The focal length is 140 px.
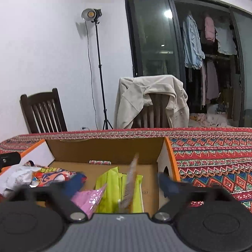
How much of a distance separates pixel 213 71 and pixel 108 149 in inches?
128.72

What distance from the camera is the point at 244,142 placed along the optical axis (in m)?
0.38

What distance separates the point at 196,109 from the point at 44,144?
10.636ft

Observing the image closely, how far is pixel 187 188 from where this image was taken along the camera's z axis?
78 millimetres

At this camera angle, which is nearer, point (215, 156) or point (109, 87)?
point (215, 156)

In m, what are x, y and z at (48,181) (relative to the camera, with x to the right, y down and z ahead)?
(-0.151, 0.105, 0.238)

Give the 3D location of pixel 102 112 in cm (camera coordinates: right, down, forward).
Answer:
(-28.9, -17.0, 180.7)

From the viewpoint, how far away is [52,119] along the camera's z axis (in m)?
1.01

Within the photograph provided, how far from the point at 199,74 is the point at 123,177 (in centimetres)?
308.2

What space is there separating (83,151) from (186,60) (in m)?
2.43

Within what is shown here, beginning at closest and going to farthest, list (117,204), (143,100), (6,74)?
(117,204), (6,74), (143,100)

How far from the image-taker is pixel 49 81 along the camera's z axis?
100.4 centimetres

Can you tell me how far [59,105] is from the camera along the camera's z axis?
1086 millimetres

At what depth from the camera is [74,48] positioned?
1.35m

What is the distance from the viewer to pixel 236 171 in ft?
0.82

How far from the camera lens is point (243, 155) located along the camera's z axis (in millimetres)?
305

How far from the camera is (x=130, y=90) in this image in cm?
106.4

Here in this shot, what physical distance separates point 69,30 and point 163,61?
1247 millimetres

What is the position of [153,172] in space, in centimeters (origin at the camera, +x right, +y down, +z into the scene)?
(6.1, 9.9, 29.8)

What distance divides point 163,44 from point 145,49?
0.888 ft

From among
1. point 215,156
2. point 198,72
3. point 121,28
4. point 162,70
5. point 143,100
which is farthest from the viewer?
point 198,72

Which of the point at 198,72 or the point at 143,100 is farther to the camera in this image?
the point at 198,72

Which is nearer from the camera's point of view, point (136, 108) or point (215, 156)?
point (215, 156)
